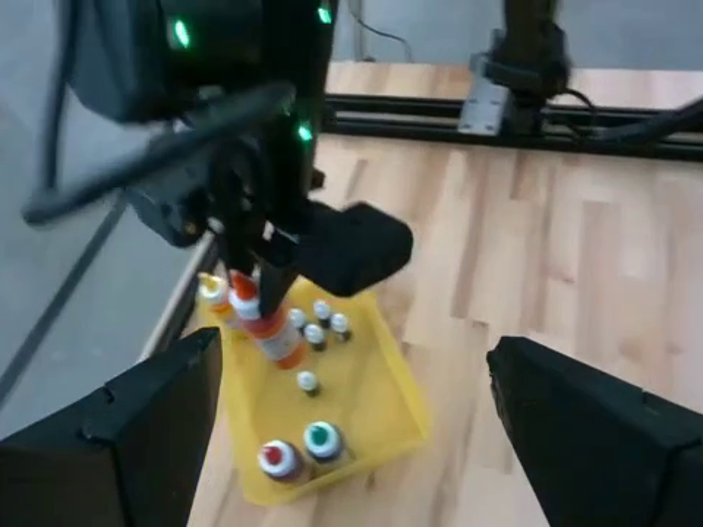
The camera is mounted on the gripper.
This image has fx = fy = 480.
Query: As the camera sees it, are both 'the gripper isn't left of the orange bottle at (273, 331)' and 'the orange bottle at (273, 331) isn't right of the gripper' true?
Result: yes
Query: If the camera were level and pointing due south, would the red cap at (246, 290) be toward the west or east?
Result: east
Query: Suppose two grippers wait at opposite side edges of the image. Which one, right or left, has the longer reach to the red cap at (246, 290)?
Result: right
